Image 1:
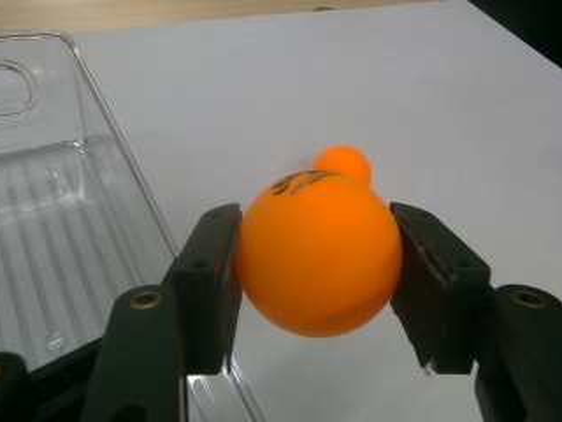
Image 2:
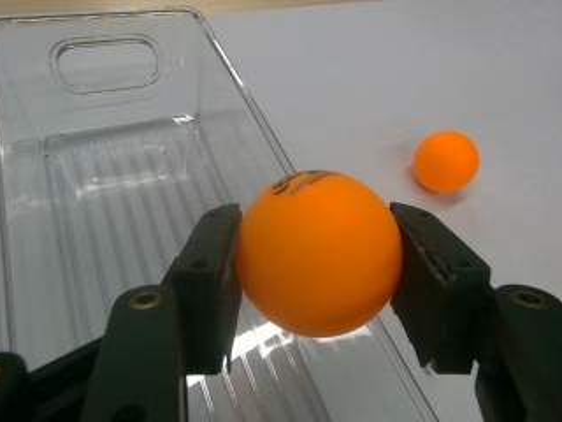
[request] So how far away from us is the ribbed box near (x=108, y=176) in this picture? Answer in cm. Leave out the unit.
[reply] 21.7
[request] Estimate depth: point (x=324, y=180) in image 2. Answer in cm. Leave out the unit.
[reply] 7.9
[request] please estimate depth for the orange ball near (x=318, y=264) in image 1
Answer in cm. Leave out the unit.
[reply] 7.2
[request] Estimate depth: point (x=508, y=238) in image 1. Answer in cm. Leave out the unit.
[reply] 29.2
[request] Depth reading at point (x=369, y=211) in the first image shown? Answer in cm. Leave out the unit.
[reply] 7.7
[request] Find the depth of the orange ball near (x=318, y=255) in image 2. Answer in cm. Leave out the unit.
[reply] 7.1
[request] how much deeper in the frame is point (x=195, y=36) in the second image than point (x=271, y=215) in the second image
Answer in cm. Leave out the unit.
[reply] 13.0
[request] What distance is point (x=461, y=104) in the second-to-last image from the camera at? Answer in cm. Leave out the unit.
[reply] 39.0
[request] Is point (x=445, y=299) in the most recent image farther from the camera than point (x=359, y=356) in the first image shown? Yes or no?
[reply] no
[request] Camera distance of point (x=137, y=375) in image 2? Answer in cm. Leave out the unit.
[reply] 5.2
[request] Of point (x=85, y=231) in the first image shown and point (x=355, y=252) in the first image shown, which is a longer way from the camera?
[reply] point (x=85, y=231) in the first image shown
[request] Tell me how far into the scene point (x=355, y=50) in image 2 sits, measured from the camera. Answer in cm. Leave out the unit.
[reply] 33.9
